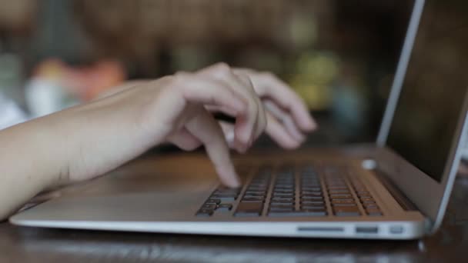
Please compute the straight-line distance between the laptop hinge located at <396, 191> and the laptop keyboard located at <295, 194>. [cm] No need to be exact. 7
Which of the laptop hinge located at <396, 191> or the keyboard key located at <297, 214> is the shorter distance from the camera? keyboard key
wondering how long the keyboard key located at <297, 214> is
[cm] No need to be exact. 3
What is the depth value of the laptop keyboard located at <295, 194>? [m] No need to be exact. 0.47
